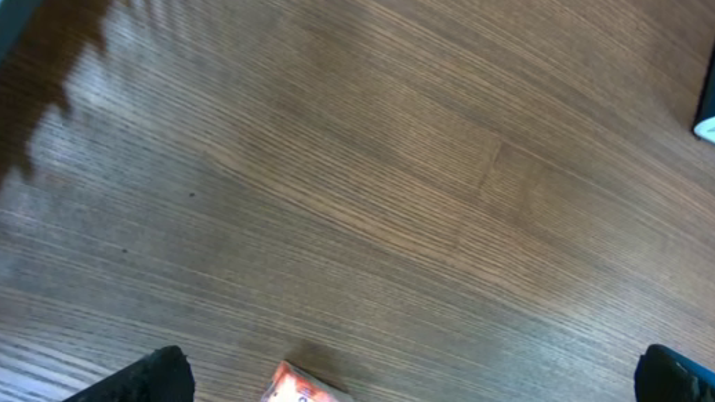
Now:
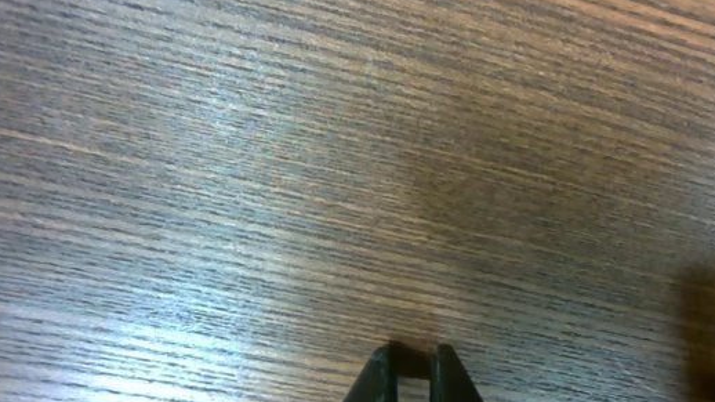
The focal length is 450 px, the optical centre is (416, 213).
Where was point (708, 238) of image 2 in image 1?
[428, 329]
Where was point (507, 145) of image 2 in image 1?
[362, 292]
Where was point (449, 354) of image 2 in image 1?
on the gripper
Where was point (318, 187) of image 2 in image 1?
[295, 300]
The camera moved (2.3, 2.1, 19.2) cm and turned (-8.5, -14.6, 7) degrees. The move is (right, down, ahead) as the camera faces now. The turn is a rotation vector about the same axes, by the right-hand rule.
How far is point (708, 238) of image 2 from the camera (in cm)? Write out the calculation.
Same point in image 1: (428, 329)
Lens distortion: small
Corrected for the turn = (428, 329) rotated by (8.5, 14.6, -7) degrees = (555, 254)
Parallax in x = 555 − 708 = -153 px
Pixels from centre = 555 − 416 = 139 px
Depth = (focal length × move right − pixels from centre × move ahead) / parallax = (450 × 2.3 − 139 × 19.2) / (-153) = (1035 − 2668.8) / (-153) = -1633.8 / (-153) = 10.7 cm
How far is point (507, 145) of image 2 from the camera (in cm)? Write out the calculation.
Same point in image 1: (362, 292)
Lens distortion: small
Corrected for the turn = (362, 292) rotated by (8.5, 14.6, -7) degrees = (483, 223)
Parallax in y = 223 − 145 = 78 px
Pixels from centre = 223 − 213 = 10 px
Depth = (focal length × move down − pixels from centre × move ahead) / parallax = (450 × 2.1 − 10 × 19.2) / 78 = (945 − 192) / 78 = 753 / 78 = 9.7 cm
